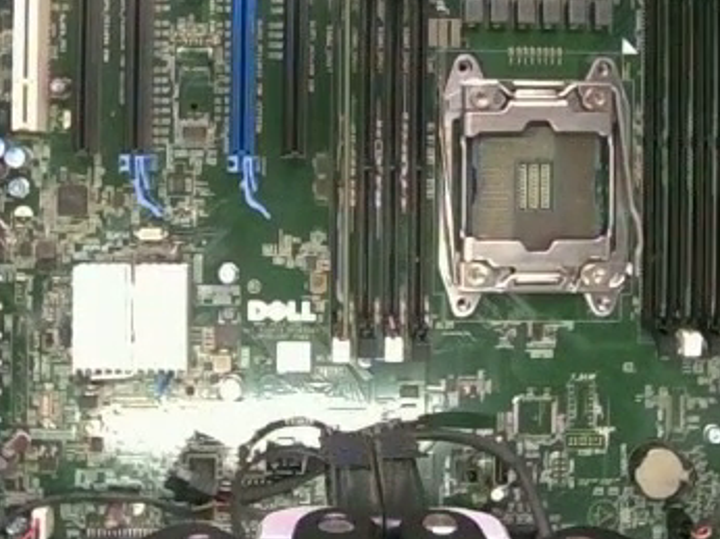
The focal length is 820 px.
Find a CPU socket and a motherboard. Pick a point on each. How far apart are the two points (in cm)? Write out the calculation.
CPU socket: pixel (537, 209), depth: about 32.5 cm
Motherboard: pixel (367, 109), depth: about 32.5 cm
Difference across the image: about 7.8 cm
Depth difference = 32.5 - 32.5 = 0.0 cm
Straight-line distance = sqrt(difference across the image^2 + depth difference^2) = sqrt(7.8^2 + 0.0^2) = 7.8 cm
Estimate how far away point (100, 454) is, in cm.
32.2
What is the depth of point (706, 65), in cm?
32.7
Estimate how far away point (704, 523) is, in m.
0.328
